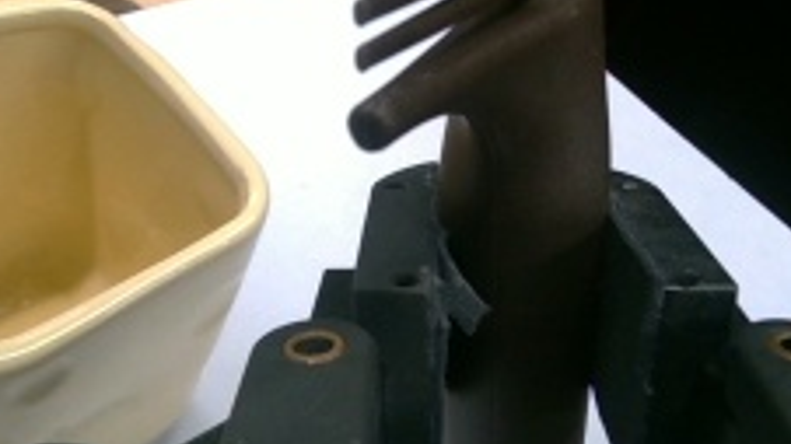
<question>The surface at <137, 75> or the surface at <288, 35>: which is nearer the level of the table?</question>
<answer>the surface at <288, 35></answer>
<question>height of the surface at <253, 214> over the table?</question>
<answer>110 mm</answer>
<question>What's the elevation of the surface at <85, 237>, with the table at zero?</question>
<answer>27 mm</answer>
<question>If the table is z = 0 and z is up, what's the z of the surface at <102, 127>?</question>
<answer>78 mm</answer>
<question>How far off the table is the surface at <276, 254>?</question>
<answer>0 mm</answer>
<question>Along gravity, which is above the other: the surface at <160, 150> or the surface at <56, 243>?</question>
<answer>the surface at <160, 150></answer>
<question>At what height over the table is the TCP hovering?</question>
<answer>165 mm</answer>
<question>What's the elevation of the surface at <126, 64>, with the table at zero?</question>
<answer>106 mm</answer>
